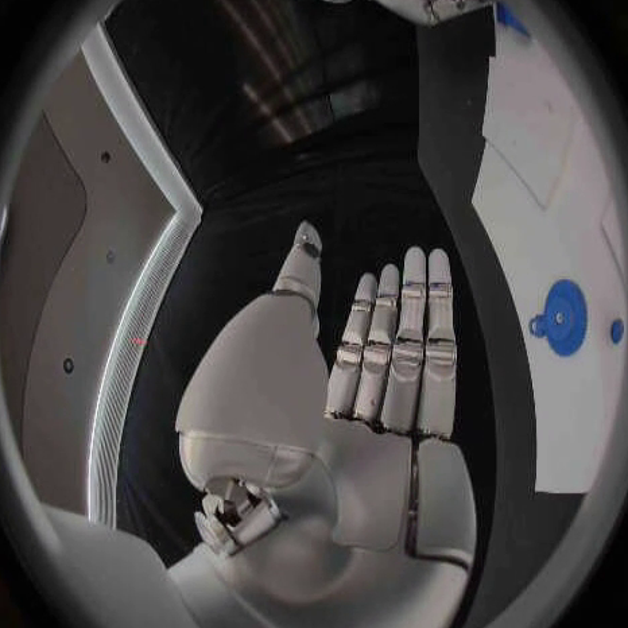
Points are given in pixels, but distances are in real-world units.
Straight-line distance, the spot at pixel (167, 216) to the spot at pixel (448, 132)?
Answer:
~75.3 inches
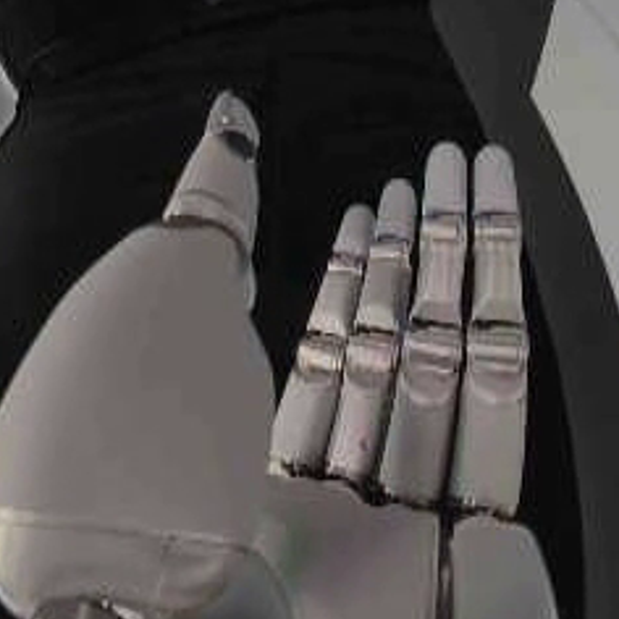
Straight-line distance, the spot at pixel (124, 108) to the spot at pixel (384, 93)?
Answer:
~34.4 inches
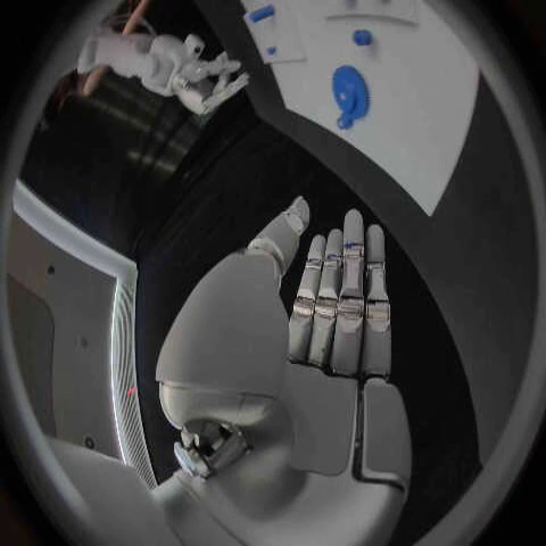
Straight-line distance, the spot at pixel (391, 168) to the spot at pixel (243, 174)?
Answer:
~37.8 inches
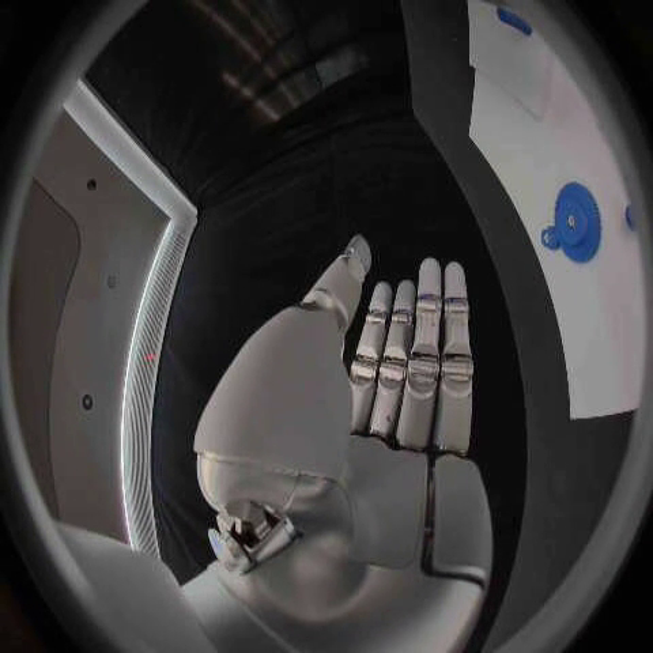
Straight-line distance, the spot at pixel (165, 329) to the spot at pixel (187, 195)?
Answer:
~38.1 inches
